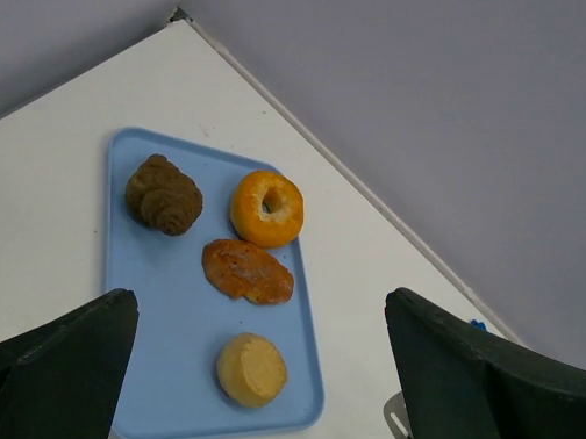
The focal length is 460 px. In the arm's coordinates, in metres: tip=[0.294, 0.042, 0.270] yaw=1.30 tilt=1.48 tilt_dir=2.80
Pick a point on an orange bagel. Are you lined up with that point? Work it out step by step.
Orange bagel: at (266, 211)
Where the gripper would land if it went straight down: (70, 429)
Gap right in the image ≈ 0.149 m
Gap up in the image ≈ 0.241 m
Image right, in the arm's axes = (cos(yaw), sin(yaw)) = (cos(1.30), sin(1.30)) = (0.267, 0.964)
Image up, in the arm's axes = (-sin(yaw), cos(yaw)) = (-0.964, 0.267)
Move = gap right × image right + gap up × image up = 0.149 × (0.267, 0.964) + 0.241 × (-0.964, 0.267) = (-0.193, 0.208) m
Target = tip + move = (0.294, 0.042) + (-0.193, 0.208) = (0.101, 0.250) m
Distance to move = √((-0.193)² + 0.208²) = 0.284 m
Lined up (within 0.02 m)? 0.284 ≥ 0.02, so no
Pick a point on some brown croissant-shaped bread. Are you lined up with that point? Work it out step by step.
Brown croissant-shaped bread: at (163, 196)
Where the gripper would land if it went straight down: (70, 429)
Gap right in the image ≈ 0.023 m
Gap up in the image ≈ 0.190 m
Image right, in the arm's axes = (cos(yaw), sin(yaw)) = (cos(1.30), sin(1.30)) = (0.267, 0.964)
Image up, in the arm's axes = (-sin(yaw), cos(yaw)) = (-0.964, 0.267)
Move = gap right × image right + gap up × image up = 0.023 × (0.267, 0.964) + 0.190 × (-0.964, 0.267) = (-0.177, 0.073) m
Target = tip + move = (0.294, 0.042) + (-0.177, 0.073) = (0.117, 0.115) m
Distance to move = √((-0.177)² + 0.073²) = 0.191 m
Lined up (within 0.02 m)? 0.191 ≥ 0.02, so no
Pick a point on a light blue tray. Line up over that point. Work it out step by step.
Light blue tray: at (173, 400)
Where the gripper would land if it went straight down: (70, 429)
Gap right in the image ≈ 0.077 m
Gap up in the image ≈ 0.032 m
Image right, in the arm's axes = (cos(yaw), sin(yaw)) = (cos(1.30), sin(1.30)) = (0.267, 0.964)
Image up, in the arm's axes = (-sin(yaw), cos(yaw)) = (-0.964, 0.267)
Move = gap right × image right + gap up × image up = 0.077 × (0.267, 0.964) + 0.032 × (-0.964, 0.267) = (-0.010, 0.083) m
Target = tip + move = (0.294, 0.042) + (-0.010, 0.083) = (0.284, 0.125) m
Distance to move = √((-0.010)² + 0.083²) = 0.084 m
Lined up before the move (within 0.02 m)? 0.084 ≥ 0.02, so no
